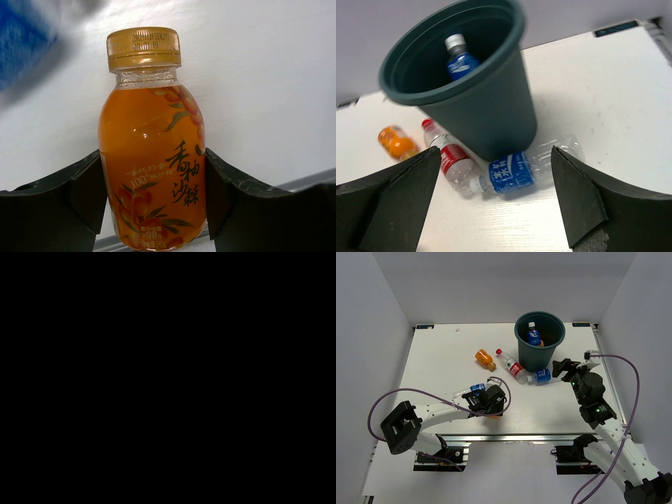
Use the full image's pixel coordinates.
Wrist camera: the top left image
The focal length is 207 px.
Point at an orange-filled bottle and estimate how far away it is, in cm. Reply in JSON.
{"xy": [149, 121], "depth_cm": 10.0}
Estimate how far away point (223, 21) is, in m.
0.174
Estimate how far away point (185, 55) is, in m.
0.178
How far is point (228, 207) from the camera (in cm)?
8.2
